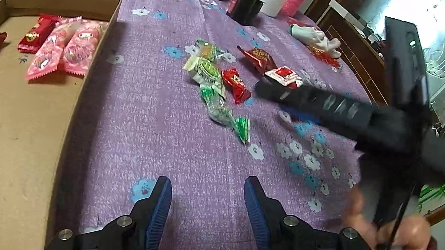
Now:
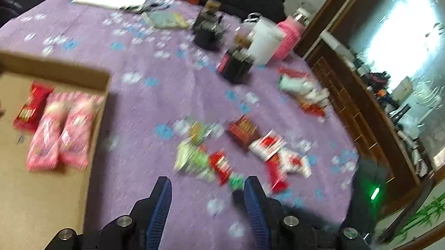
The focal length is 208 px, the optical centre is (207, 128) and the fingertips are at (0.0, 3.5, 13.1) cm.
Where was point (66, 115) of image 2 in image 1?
[72, 33]
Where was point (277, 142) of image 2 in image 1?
[292, 74]
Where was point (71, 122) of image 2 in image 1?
[77, 37]
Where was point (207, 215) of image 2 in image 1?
[222, 128]
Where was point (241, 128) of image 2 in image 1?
[254, 55]
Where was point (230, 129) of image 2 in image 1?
[243, 57]
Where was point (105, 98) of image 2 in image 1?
[112, 21]
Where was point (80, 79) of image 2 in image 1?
[88, 7]
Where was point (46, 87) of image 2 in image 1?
[53, 17]
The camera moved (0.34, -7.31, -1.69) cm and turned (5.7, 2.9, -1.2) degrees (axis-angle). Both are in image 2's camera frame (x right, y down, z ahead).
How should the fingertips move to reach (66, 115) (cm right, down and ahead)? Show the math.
Match in image 1: (72, 33)
Lens distortion: too large to triangulate
Depth by eye: about 18.8 cm
Right of the camera: about -15.3 cm
Down from the camera: about -1.4 cm
Offset = (right, down, depth) - fingertips = (-15.3, -1.4, 18.8) - (0.0, 3.5, 13.1) = (-15.3, -4.9, 5.7) cm
Between the fingers? no
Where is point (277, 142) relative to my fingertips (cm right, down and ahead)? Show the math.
Match in image 1: (292, 74)
Lens distortion: too large to triangulate
Depth by eye: about 32.0 cm
Right of the camera: about 11.2 cm
Down from the camera: about 2.3 cm
Offset = (right, down, depth) - fingertips = (11.2, 2.3, 32.0) - (0.0, 3.5, 13.1) = (11.2, -1.2, 18.9) cm
Between the fingers? no
